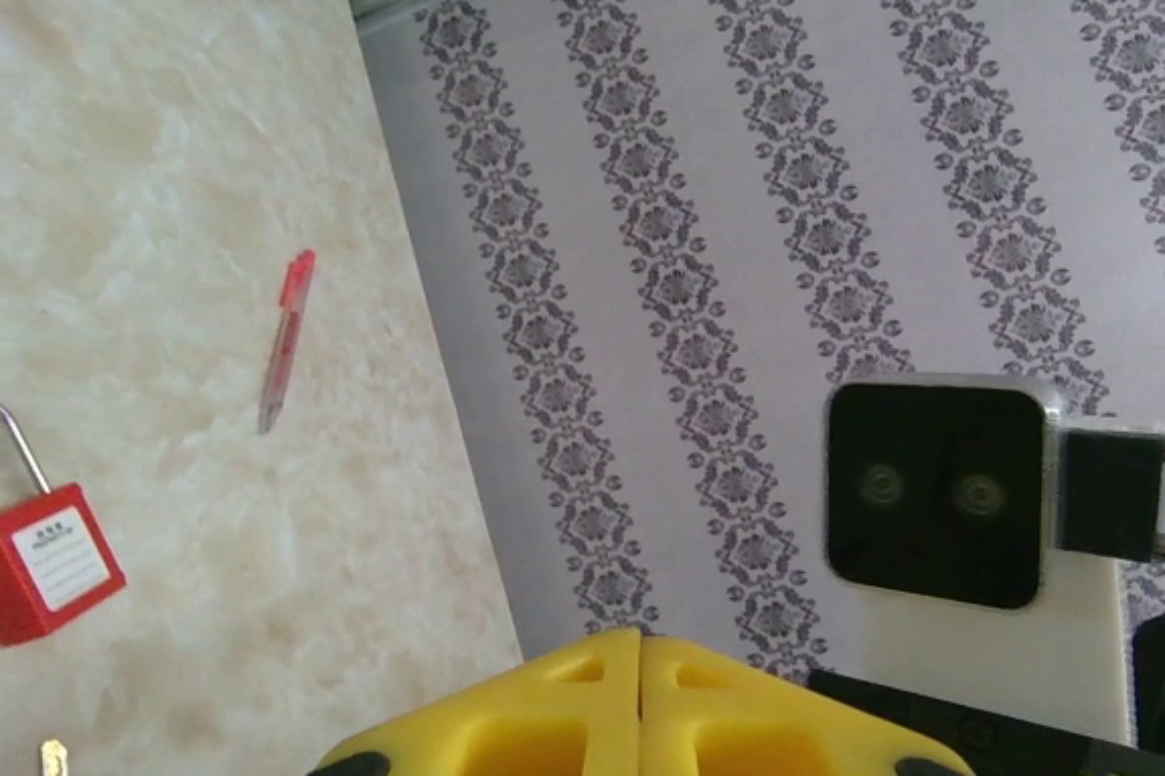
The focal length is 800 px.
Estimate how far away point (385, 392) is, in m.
0.576
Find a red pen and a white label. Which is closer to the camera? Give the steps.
Red pen: at (294, 290), depth ≈ 50.0 cm
White label: at (65, 564), depth ≈ 28.4 cm
Depths: 28.4 < 50.0
Closer: white label
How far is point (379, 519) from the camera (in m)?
0.522
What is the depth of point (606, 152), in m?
0.717
